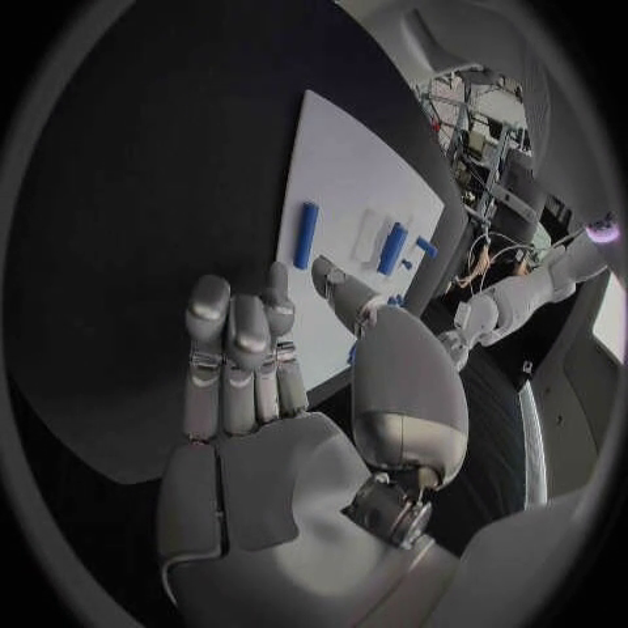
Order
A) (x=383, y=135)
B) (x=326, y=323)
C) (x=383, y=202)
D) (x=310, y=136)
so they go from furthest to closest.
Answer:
(x=326, y=323) → (x=383, y=202) → (x=383, y=135) → (x=310, y=136)

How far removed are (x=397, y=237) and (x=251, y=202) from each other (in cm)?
18.6

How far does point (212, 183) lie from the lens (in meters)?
0.104

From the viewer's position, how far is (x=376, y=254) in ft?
0.836

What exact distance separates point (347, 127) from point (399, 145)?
0.092 m

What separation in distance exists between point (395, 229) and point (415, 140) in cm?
11.1

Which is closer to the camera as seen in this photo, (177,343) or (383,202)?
(177,343)

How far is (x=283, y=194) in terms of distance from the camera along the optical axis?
140 millimetres

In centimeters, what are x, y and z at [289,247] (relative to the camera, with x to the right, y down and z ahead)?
(-1.9, -5.1, 16.9)

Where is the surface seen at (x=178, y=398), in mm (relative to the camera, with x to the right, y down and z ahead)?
(-176, 92, 189)

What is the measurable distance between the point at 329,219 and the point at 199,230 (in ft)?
0.410

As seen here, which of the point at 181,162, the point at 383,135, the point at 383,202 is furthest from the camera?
the point at 383,202

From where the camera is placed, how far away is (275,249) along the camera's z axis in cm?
16.5

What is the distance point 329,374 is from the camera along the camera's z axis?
413 mm

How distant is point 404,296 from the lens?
44.8 centimetres

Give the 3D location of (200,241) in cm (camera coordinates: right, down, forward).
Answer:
(-8.7, -4.6, 12.2)

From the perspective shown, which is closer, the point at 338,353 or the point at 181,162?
the point at 181,162

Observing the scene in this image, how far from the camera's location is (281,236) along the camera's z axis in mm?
157

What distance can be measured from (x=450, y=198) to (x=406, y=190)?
0.249m

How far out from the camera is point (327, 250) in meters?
0.198

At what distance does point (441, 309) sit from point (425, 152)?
267.7 cm

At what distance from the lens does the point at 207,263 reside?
0.442ft

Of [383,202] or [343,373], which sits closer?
[383,202]
